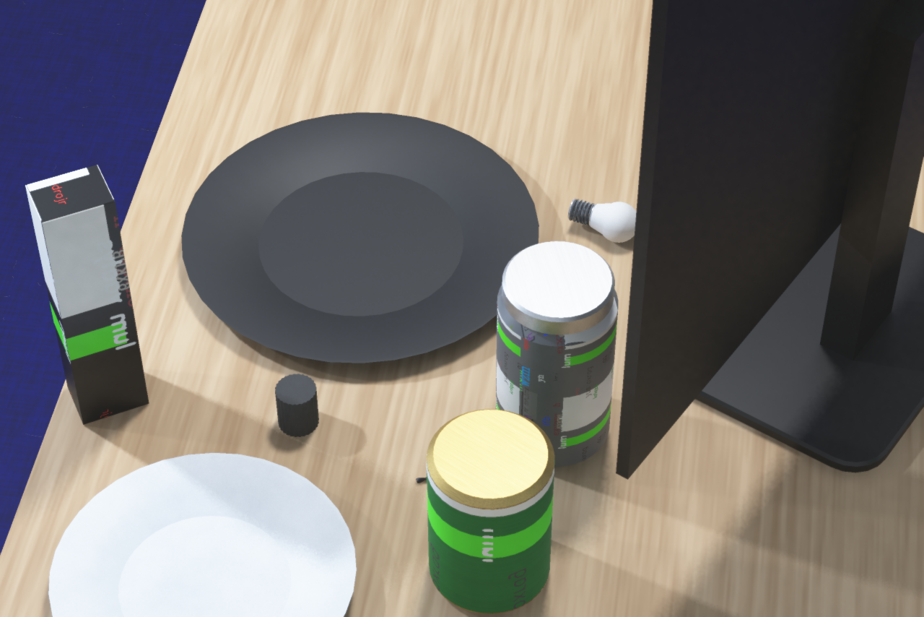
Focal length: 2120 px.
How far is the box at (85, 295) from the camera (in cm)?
129.3
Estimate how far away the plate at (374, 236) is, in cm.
147.9
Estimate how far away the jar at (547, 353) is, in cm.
129.8
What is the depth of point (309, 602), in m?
1.267
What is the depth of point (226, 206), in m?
1.502
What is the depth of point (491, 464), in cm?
121.2
